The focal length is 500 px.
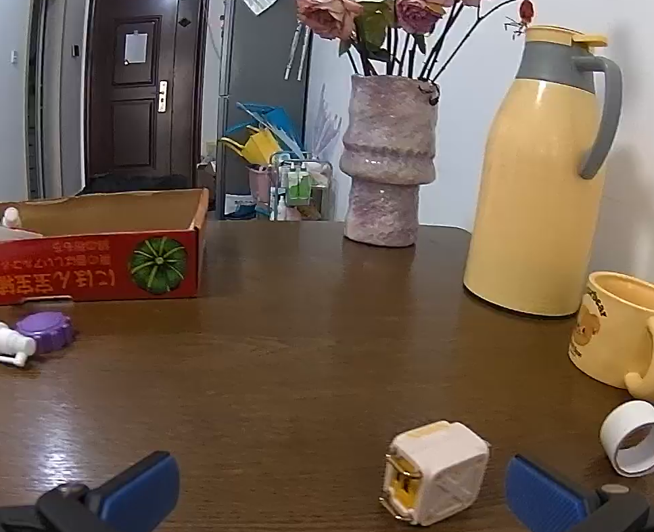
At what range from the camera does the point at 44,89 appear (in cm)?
359.3

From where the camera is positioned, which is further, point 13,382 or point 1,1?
point 1,1

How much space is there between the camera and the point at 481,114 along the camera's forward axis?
98.0 centimetres

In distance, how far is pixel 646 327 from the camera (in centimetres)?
34.9

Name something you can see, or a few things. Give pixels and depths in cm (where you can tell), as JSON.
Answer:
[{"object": "purple lid", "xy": [44, 331], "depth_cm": 37.0}, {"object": "cream plug adapter", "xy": [436, 472], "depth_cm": 21.8}, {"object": "yellow thermos", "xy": [543, 174], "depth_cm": 47.4}, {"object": "yellow mug", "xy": [623, 336], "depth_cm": 36.2}, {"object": "red cardboard box", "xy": [59, 272], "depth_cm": 45.4}, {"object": "white ring", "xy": [634, 437]}]

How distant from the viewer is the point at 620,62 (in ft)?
1.821

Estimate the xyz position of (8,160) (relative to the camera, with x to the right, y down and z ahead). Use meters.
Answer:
(-2.126, -0.779, 2.853)

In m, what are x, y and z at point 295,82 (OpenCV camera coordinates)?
(-0.204, -1.185, 3.102)

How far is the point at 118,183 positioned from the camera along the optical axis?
6.136 feet

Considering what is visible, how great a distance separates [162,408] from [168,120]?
4.768 meters

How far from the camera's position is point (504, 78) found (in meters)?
0.887

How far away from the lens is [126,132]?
14.920 feet

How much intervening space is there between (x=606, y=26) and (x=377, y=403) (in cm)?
61.3

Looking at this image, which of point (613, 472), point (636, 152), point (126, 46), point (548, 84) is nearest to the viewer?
point (613, 472)

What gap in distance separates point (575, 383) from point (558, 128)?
0.830 feet

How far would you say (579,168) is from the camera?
0.458m

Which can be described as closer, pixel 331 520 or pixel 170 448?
pixel 331 520

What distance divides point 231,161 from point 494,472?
3.078 metres
